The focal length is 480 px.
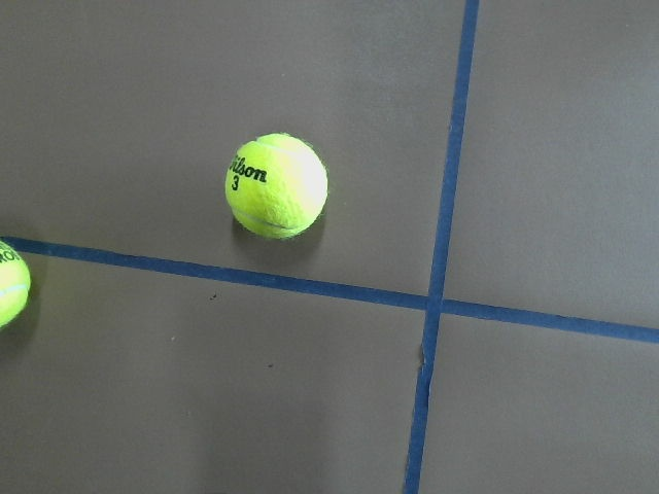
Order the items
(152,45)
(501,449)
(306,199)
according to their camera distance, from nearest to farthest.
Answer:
(306,199) < (501,449) < (152,45)

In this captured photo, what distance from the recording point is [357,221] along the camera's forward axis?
1.150 feet

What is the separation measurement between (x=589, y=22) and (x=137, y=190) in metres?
0.365

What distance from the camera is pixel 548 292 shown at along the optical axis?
33.8cm

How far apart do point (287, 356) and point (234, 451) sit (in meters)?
0.076

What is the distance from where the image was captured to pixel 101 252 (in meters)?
0.359

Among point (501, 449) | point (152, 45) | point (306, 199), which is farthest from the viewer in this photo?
point (152, 45)

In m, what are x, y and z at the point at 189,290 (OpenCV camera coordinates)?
(-0.104, 0.034, 0.352)

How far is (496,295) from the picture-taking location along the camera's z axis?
340mm

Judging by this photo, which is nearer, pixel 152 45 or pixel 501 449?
pixel 501 449

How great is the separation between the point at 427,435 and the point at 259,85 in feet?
0.937

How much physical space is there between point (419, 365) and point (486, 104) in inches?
7.82

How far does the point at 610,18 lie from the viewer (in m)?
0.356

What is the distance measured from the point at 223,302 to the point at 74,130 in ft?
0.591

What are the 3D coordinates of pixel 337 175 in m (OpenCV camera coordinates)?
(0.005, -0.052, 0.355)

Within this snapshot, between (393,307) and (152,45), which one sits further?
(152,45)

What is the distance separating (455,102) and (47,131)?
0.316 metres

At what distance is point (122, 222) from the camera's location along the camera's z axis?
361mm

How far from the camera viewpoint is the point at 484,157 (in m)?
0.350

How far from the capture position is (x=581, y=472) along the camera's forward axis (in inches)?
12.76

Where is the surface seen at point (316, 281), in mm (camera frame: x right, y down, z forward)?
(-10, 26, 347)

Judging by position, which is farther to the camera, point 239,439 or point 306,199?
point 239,439

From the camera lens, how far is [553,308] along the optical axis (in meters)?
0.337
